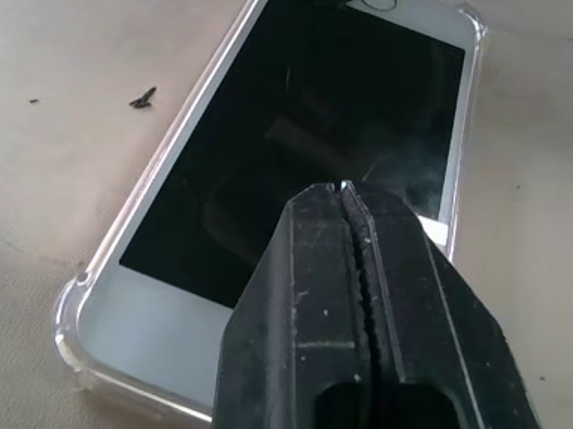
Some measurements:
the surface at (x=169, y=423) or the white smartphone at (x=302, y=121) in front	The surface at (x=169, y=423)
